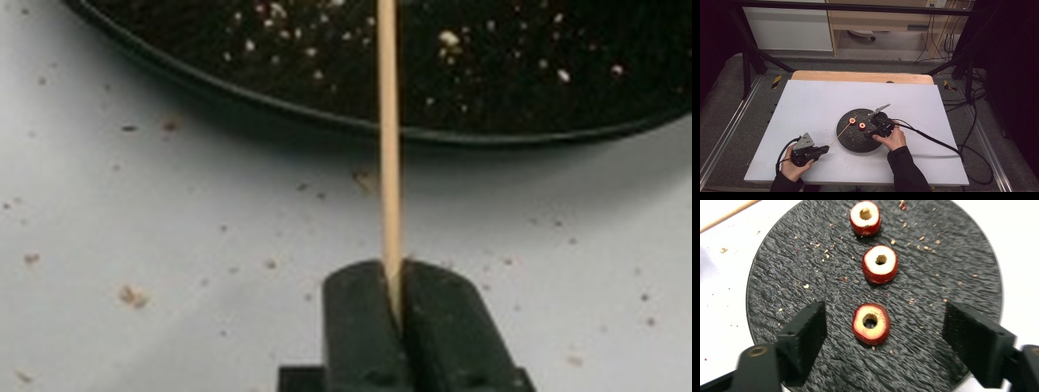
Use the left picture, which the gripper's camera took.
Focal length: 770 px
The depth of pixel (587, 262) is 17cm.
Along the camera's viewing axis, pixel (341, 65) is 18cm out.
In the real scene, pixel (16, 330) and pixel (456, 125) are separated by 9cm, point to point.
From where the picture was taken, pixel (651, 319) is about 16cm away.
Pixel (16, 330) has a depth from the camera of 14cm.
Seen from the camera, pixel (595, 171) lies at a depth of 19cm.
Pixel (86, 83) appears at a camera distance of 18cm.
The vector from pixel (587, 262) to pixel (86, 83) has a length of 12cm.
